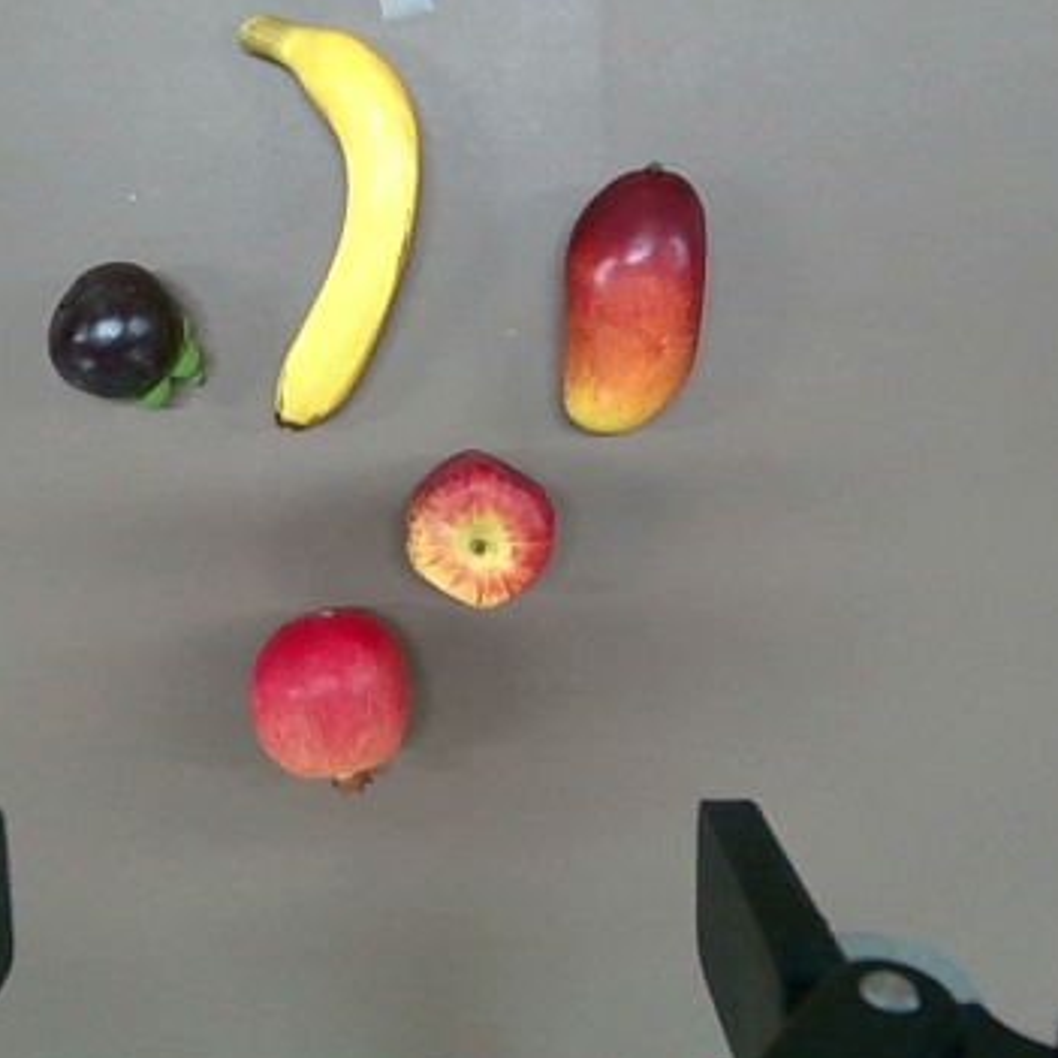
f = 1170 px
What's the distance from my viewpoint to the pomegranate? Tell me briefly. I'd estimate 0.536 m.
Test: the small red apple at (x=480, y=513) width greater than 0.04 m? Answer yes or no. Yes
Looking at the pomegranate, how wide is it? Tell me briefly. Around 0.073 m, I'd say.
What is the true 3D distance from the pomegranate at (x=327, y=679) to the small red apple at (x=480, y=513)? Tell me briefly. About 0.105 m apart.
